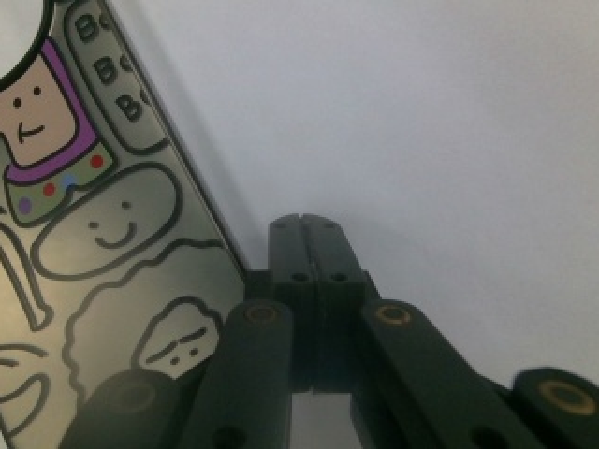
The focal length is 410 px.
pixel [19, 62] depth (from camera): 109 mm
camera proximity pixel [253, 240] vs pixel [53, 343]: pixel [53, 343]
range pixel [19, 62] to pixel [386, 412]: 128 mm
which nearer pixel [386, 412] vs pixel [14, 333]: pixel [386, 412]
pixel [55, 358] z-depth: 94 mm
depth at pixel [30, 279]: 96 mm
